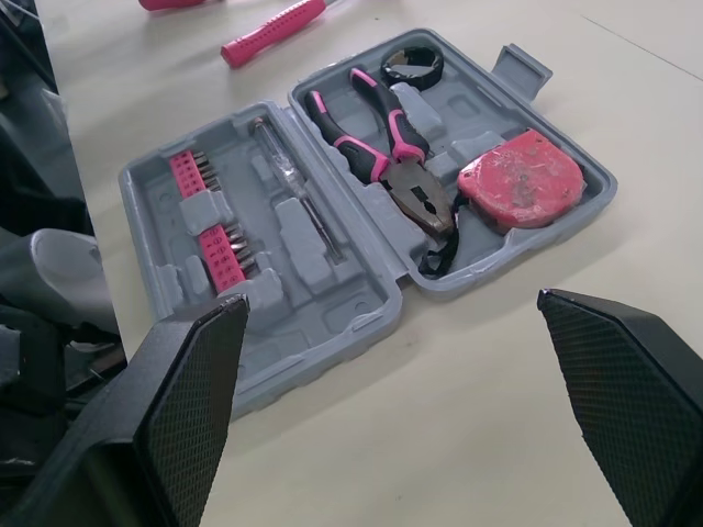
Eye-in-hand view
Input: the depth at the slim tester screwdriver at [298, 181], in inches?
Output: Depth: 10.7 inches.
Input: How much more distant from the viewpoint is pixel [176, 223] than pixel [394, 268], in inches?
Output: 2.1 inches, approximately.
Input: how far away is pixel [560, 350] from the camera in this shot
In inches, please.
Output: It's roughly 3.7 inches from the lens.
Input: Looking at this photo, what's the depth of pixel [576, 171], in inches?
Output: Its depth is about 9.0 inches.
